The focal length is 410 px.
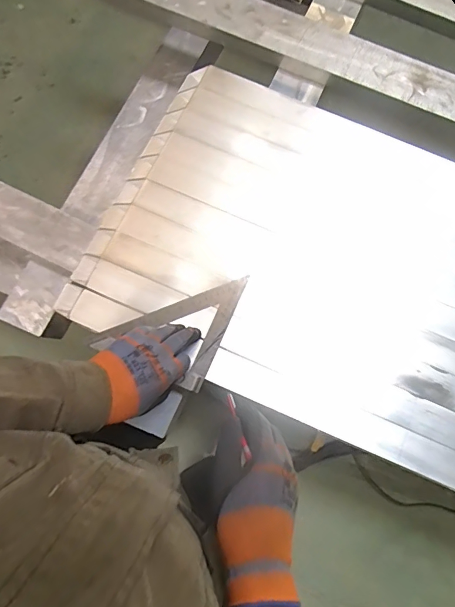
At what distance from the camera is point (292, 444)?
1313 mm

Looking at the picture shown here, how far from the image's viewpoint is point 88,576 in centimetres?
24.5

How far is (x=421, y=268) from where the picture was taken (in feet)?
2.126

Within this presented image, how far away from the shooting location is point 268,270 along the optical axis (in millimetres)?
676

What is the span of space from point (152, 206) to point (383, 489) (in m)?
1.164

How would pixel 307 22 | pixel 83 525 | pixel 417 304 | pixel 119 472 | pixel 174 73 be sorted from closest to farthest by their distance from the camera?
pixel 83 525, pixel 119 472, pixel 417 304, pixel 307 22, pixel 174 73

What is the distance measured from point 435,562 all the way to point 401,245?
1.114m

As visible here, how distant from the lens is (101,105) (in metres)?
1.552

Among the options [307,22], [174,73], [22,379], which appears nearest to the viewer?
[22,379]

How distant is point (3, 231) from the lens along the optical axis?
32.56 inches

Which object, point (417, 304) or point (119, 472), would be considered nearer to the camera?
point (119, 472)

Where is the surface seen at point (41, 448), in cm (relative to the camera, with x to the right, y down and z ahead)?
(-13.4, 10.3, 33.1)

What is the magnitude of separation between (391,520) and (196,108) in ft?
4.310

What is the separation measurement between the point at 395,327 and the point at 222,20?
64.1 centimetres

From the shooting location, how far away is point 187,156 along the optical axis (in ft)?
2.234

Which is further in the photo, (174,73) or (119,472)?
(174,73)

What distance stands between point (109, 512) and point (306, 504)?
1.189 m

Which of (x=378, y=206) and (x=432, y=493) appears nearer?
(x=378, y=206)

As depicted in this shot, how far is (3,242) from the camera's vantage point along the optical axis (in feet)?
3.183

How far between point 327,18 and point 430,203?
446 mm

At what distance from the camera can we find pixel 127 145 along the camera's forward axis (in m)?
0.886

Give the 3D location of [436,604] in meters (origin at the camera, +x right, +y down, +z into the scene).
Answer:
(0.624, 0.876, 1.255)

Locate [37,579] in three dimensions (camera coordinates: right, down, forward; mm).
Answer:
(-95, 138, 238)
